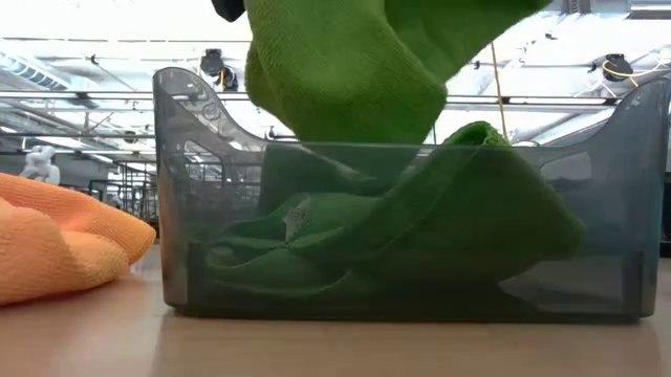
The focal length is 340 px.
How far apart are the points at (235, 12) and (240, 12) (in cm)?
0.5
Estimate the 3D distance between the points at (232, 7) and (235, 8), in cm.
0.9
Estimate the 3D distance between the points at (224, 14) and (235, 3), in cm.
1.5
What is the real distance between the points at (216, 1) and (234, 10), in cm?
1.7
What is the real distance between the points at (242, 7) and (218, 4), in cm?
2.1
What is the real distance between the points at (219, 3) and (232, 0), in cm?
2.2
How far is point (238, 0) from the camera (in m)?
0.270
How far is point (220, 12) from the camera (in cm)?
26.4
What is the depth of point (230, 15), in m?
0.263
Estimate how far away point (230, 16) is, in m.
0.263
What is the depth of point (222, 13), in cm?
26.3
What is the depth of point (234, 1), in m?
0.270
